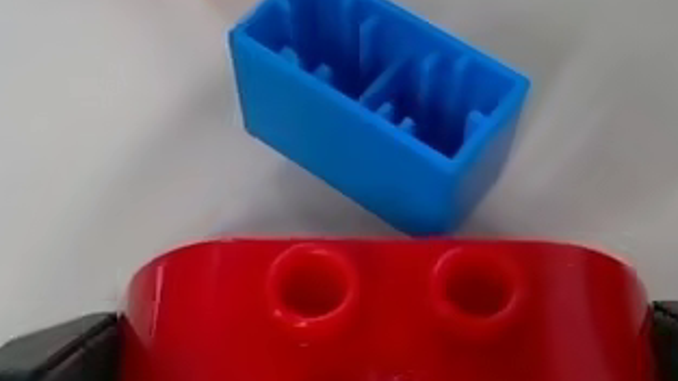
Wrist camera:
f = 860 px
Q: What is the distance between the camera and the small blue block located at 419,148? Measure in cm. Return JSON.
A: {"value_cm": 9.6}
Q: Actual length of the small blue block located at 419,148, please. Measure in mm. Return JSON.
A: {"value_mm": 36}
